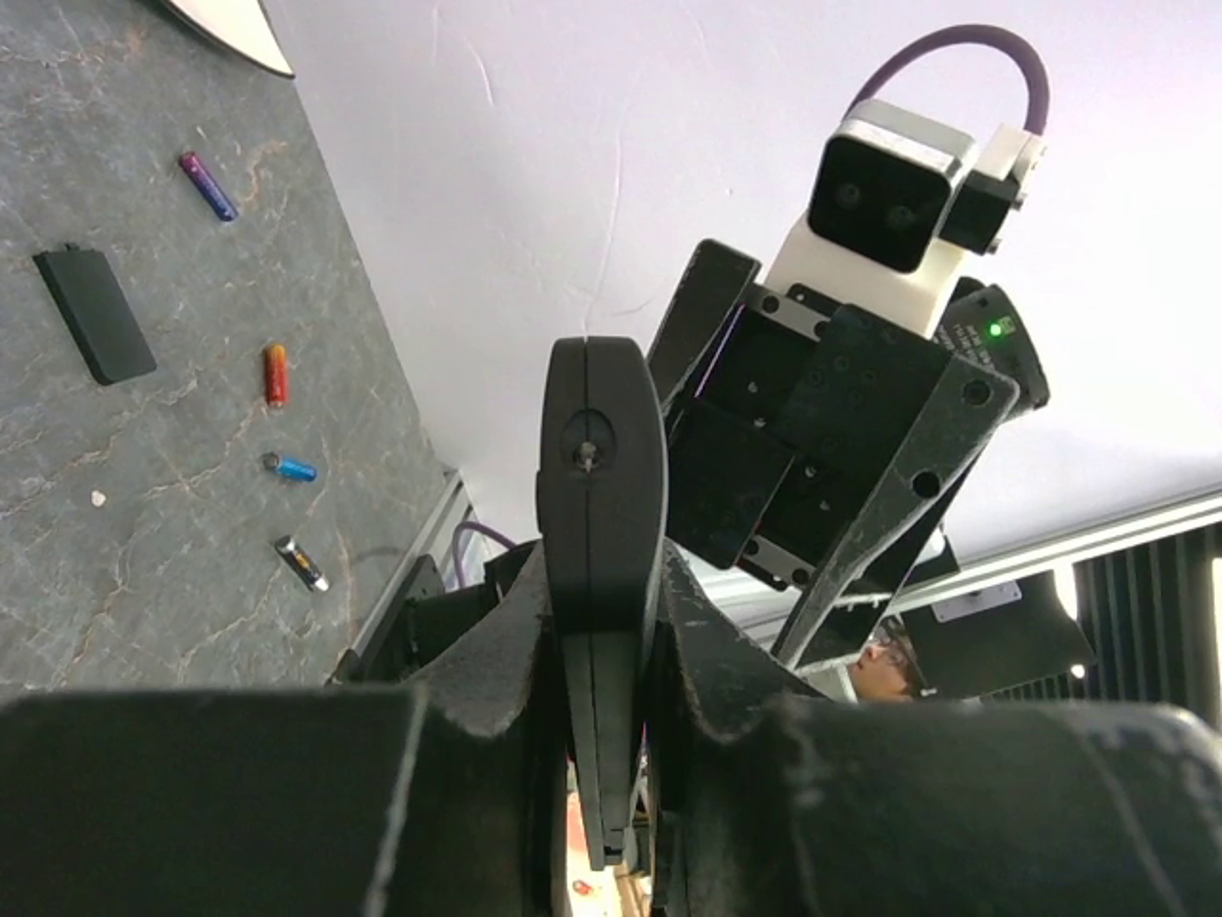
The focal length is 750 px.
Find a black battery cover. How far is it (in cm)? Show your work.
Location: (96, 316)
Opposite edges: (65, 249), (129, 379)
Size in the image = sqrt((129 - 65)^2 + (379 - 249)^2) = 145 px
True size ≈ 5.8 cm
Depth = focal length * true size / size in the image = 750 * 5.8 / 145 = 30.0 cm
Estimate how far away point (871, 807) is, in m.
0.031
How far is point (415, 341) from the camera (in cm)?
77.5
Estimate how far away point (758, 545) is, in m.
0.262
